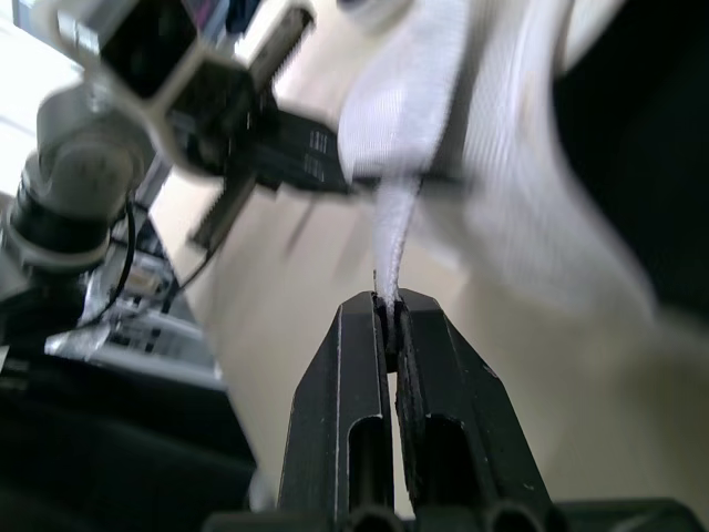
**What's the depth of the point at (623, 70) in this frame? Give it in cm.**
8.2

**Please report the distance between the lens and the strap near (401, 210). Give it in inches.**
3.4

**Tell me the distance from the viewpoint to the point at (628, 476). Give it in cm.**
10.3

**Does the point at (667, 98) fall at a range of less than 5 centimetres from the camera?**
Nope.

